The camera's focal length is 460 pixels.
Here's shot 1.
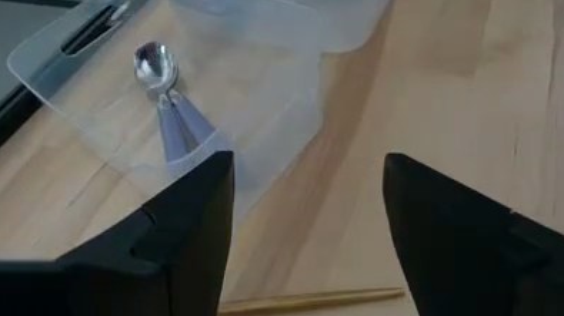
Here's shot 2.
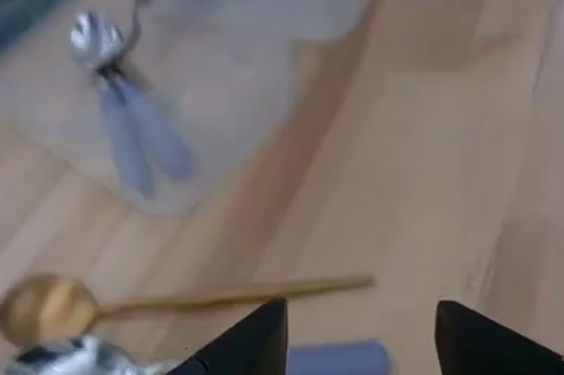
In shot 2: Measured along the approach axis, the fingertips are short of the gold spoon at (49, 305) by ninety-five millimetres.
